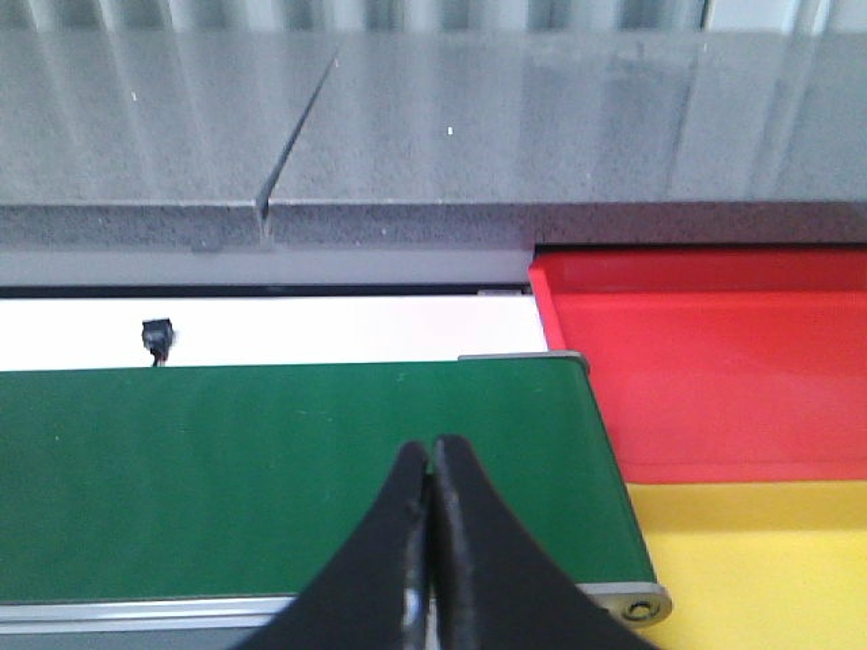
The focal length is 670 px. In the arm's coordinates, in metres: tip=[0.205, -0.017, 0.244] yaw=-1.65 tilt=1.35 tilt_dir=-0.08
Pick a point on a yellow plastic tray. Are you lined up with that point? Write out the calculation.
Yellow plastic tray: at (759, 570)
Spot straight below the gripper: below the image
Error right in the image: about 0.172 m
Error up in the image: about 0.147 m
Image right, in the arm's axes = (cos(yaw), sin(yaw)) = (cos(-1.65), sin(-1.65)) = (-0.079, -0.997)
Image up, in the arm's axes = (-sin(yaw), cos(yaw)) = (0.997, -0.079)
Move = error right * image right + error up * image up = 0.172 * (-0.079, -0.997) + 0.147 * (0.997, -0.079) = (0.133, -0.183) m
Target = tip + move = (0.205, -0.017) + (0.133, -0.183) = (0.338, -0.200) m
Distance to move = sqrt(0.133^2 + (-0.183)^2) = 0.226 m
Lined up (within 0.02 m)? 0.226 >= 0.02, so no
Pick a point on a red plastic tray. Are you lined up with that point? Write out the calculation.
Red plastic tray: at (705, 358)
Spot straight below the gripper: below the image
Error right in the image: about 0.203 m
Error up in the image: about 0.327 m
Image right, in the arm's axes = (cos(yaw), sin(yaw)) = (cos(-1.65), sin(-1.65)) = (-0.079, -0.997)
Image up, in the arm's axes = (-sin(yaw), cos(yaw)) = (0.997, -0.079)
Move = error right * image right + error up * image up = 0.203 * (-0.079, -0.997) + 0.327 * (0.997, -0.079) = (0.310, -0.228) m
Target = tip + move = (0.205, -0.017) + (0.310, -0.228) = (0.515, -0.245) m
Distance to move = sqrt(0.310^2 + (-0.228)^2) = 0.385 m
Lined up (within 0.02 m)? 0.385 >= 0.02, so no
